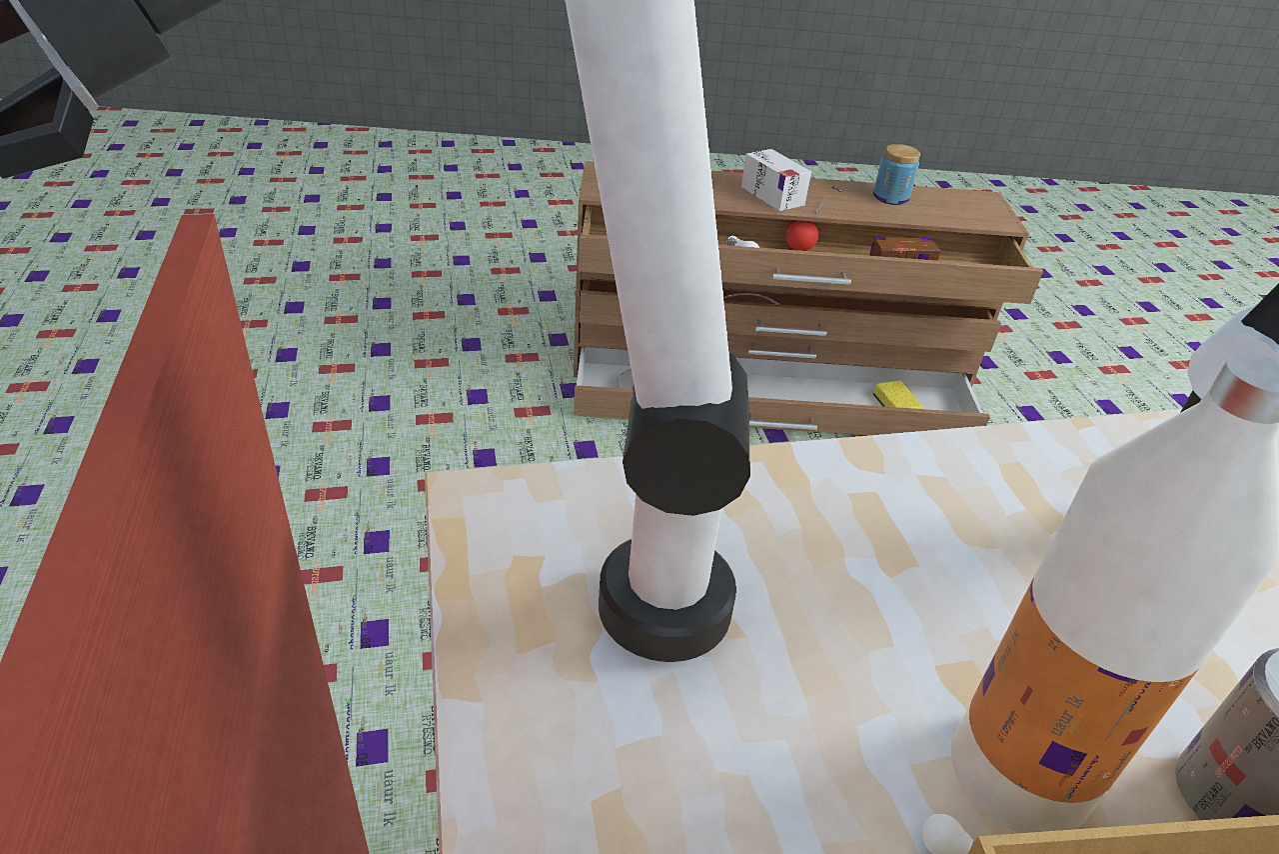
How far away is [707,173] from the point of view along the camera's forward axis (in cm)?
44.3

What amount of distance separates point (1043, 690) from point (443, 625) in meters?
0.386

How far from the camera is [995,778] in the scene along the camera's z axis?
0.533 meters

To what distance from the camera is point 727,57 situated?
9.701ft

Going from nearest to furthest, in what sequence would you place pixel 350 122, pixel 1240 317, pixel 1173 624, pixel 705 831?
pixel 1173 624 < pixel 705 831 < pixel 1240 317 < pixel 350 122

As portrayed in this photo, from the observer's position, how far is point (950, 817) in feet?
1.718

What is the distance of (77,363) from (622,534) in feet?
5.741

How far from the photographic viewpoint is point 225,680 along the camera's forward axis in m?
0.535

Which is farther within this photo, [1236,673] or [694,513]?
[1236,673]

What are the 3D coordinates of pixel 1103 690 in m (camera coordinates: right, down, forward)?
(0.236, 0.134, 0.456)

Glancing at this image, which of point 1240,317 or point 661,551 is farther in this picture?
point 1240,317

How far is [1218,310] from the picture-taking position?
2511mm

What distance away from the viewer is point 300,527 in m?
1.624

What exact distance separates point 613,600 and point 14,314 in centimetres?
208.8

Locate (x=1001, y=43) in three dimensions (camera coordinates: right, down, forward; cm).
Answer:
(117.5, -124.3, 291.2)

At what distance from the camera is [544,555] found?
691 mm

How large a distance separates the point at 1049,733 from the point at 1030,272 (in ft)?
4.587
